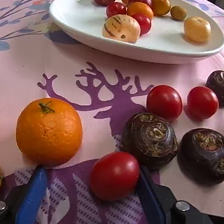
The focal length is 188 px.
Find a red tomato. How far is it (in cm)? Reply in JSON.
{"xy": [114, 176], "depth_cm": 10.1}
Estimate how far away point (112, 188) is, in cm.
10.0
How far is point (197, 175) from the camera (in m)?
0.122
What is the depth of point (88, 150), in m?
0.135
